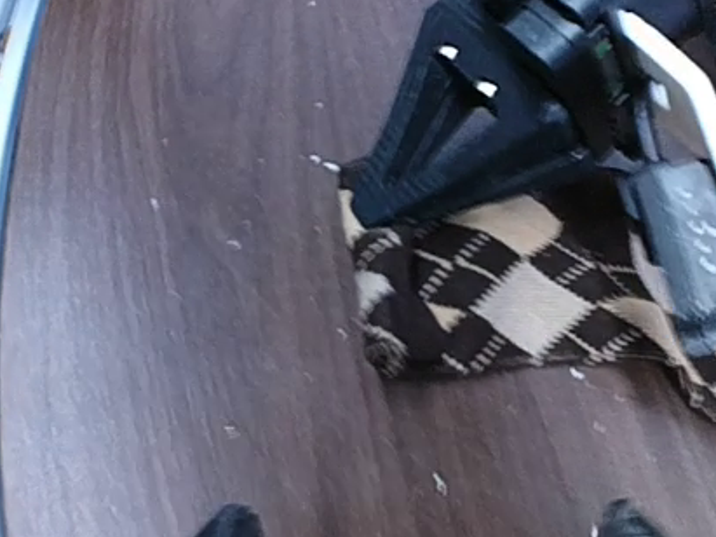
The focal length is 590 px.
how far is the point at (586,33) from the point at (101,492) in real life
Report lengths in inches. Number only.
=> 7
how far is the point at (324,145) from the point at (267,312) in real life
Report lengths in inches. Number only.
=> 3
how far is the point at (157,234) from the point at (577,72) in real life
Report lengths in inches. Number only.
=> 6
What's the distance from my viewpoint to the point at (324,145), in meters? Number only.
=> 0.23
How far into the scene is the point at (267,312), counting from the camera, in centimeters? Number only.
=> 19
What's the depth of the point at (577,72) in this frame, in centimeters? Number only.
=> 14
